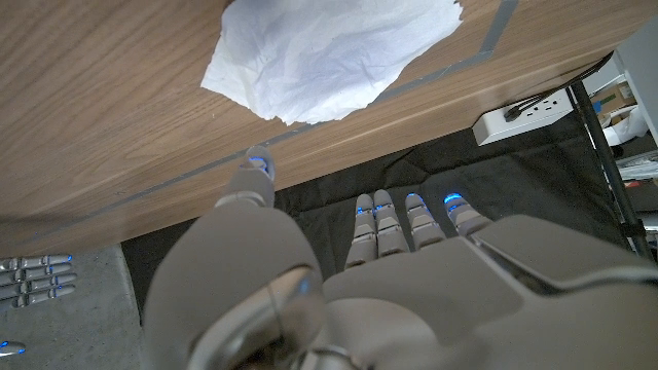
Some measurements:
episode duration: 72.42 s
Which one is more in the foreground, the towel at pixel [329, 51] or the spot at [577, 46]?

The towel at pixel [329, 51].

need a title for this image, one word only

Robotics

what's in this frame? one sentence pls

A grey robot hand with blue-lit fingertips is next to a wood-grain table with a crumpled white sheet on it, with another robot hand partly visible at the left edge.

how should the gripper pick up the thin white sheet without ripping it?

Pinch a raised fold gently and lift slowly, since it looks thin and easy to tear.

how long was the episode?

The episode lasted 72.42 s.

